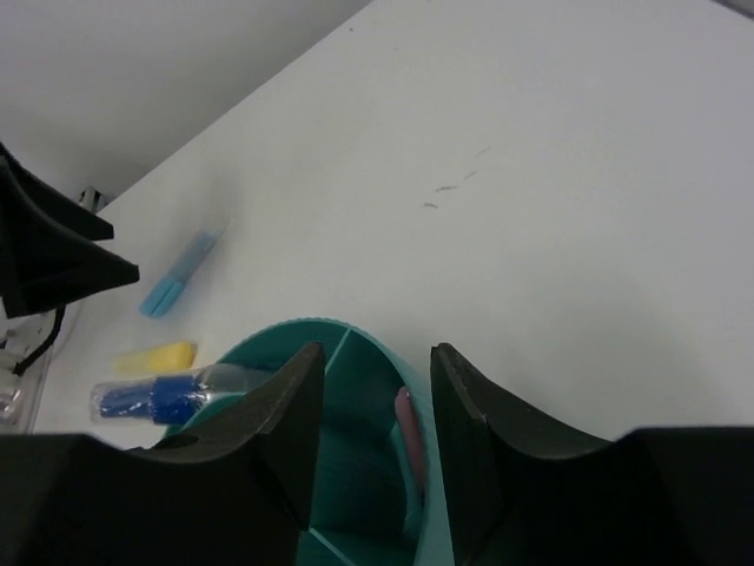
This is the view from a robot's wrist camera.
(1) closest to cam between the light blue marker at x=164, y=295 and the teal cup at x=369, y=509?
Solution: the teal cup
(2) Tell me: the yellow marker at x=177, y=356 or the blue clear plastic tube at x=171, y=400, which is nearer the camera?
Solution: the blue clear plastic tube
